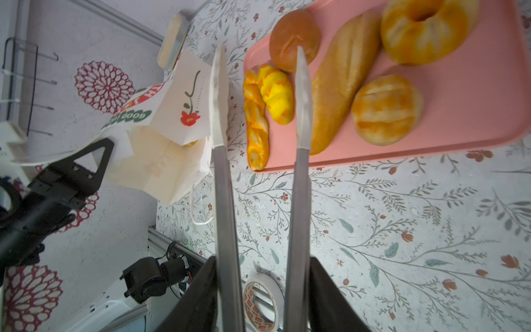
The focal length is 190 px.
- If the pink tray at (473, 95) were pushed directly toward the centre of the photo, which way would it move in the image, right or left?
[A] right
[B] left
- B
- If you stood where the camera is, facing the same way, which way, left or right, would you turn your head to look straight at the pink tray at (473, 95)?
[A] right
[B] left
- A
